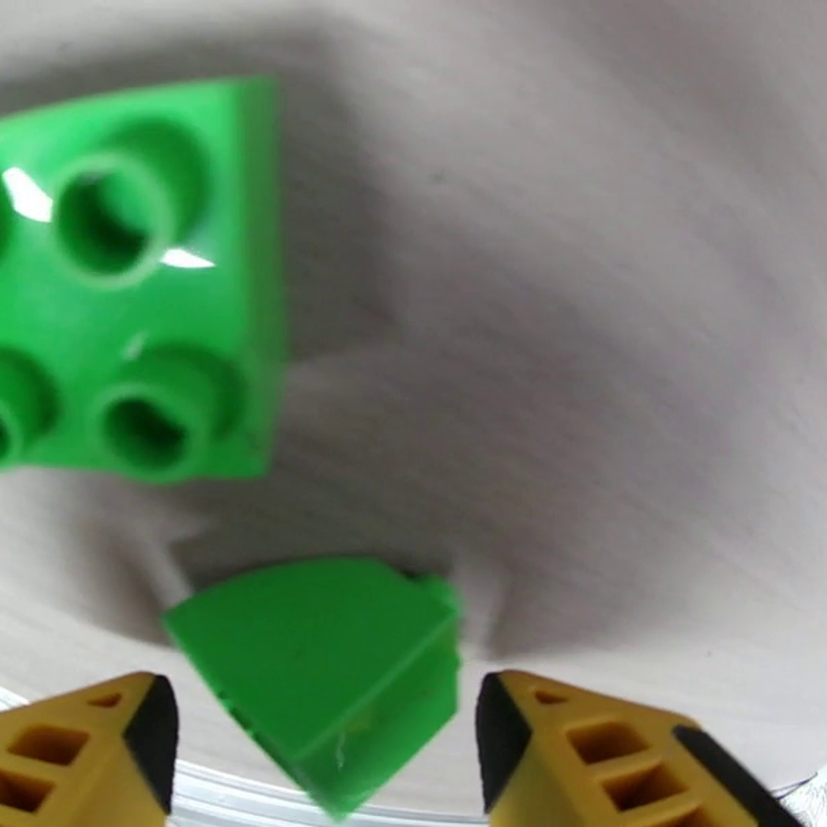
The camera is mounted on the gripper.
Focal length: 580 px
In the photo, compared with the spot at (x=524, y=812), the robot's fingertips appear higher.
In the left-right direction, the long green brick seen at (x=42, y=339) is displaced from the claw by 25 millimetres to the left.
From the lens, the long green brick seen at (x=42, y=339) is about 40 millimetres away.
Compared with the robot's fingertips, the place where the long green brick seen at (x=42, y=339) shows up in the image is higher.
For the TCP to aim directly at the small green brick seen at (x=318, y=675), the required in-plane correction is 4 millimetres to the left and 28 millimetres up.
